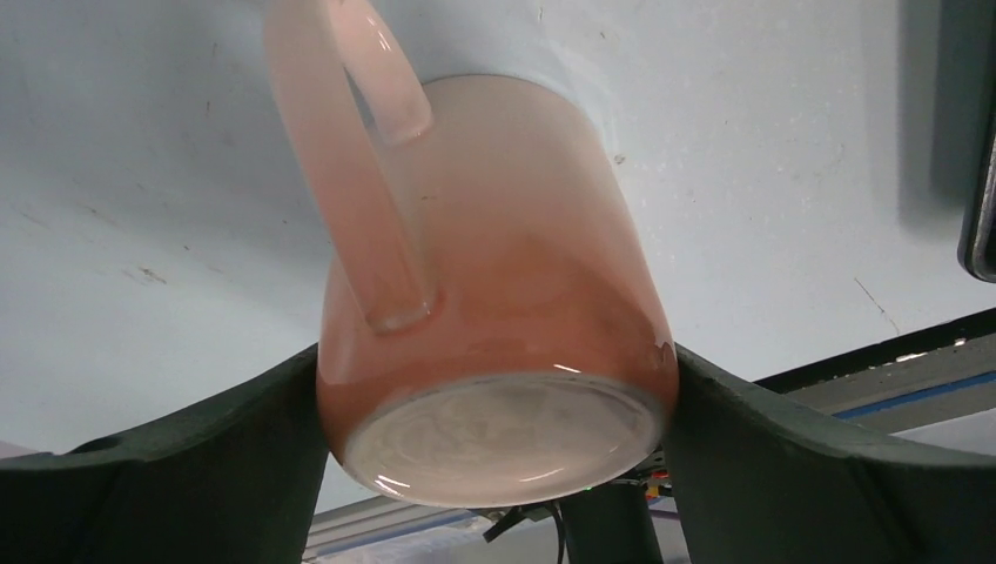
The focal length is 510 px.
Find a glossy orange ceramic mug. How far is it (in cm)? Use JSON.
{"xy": [499, 364], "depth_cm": 8.9}
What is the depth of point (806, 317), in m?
0.25
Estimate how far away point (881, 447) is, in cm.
6.8
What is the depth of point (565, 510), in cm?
35.2
